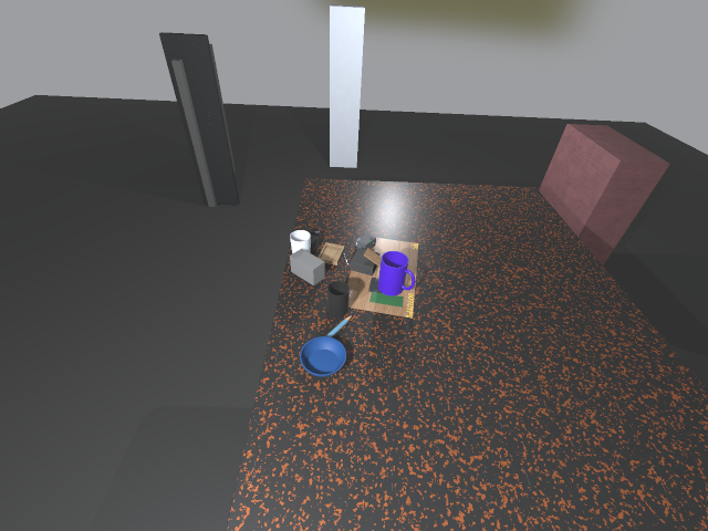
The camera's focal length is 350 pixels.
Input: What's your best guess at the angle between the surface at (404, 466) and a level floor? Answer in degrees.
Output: approx. 0°
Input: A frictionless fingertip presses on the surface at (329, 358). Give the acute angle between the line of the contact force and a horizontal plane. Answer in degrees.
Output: approx. 90°
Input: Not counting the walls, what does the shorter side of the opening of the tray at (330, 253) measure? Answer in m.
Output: approx. 0.058 m
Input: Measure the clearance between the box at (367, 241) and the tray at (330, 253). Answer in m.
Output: approx. 0.038 m
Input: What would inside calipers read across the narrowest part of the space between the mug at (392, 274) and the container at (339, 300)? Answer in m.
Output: approx. 0.123 m
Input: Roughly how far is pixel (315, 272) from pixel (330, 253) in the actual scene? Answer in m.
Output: approx. 0.159 m
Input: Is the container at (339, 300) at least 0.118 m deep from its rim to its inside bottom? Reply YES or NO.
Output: NO
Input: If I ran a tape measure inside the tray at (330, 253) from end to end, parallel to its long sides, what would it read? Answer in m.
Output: approx. 0.084 m
